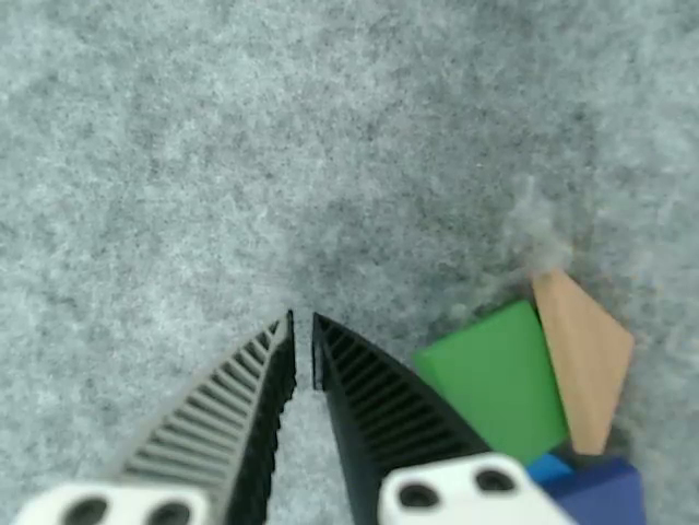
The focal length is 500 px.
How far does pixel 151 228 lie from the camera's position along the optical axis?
5.05 inches

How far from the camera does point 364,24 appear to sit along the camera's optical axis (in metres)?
0.127

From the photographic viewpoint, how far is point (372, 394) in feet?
0.319

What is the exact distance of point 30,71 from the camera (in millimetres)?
125

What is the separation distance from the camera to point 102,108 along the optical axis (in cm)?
12.7

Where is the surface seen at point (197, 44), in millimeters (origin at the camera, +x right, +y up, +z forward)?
(-36, 54, 127)

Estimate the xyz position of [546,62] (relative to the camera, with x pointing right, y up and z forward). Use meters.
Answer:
(0.053, 0.050, 0.128)

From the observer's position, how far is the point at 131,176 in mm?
128

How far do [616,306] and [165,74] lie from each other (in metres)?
0.131

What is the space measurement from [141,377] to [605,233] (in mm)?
127

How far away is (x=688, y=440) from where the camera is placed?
0.442 feet

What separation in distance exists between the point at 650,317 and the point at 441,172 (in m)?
0.067

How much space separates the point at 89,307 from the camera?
0.129m

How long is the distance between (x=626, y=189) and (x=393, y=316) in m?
0.069

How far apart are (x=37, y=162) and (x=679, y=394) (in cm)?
17.8

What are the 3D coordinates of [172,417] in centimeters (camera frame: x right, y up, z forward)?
(-2.9, -2.8, 8.8)

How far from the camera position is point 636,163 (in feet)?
0.425

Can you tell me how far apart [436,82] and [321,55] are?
0.030 metres
